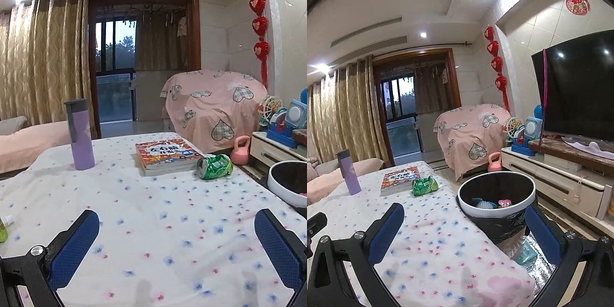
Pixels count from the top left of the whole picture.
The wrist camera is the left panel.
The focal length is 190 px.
What's the range from the camera to the crushed green can at pixel x=214, y=166?
17.8 inches
Is the crushed green can at pixel x=214, y=166's width under 3 inches? Answer yes or no.
no
